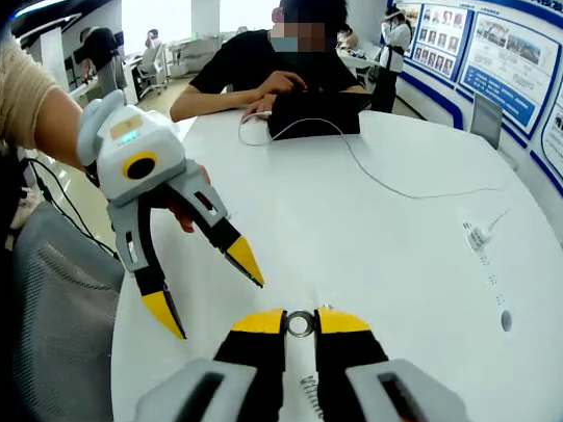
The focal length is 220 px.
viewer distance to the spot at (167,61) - 301.9 centimeters
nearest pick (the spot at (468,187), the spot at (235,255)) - The spot at (235,255)
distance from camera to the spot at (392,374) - 4.5 centimeters
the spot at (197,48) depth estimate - 293.9 centimeters
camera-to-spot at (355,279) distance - 26.1 centimeters
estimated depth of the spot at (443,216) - 33.1 centimeters
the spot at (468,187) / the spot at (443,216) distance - 18.3 centimeters
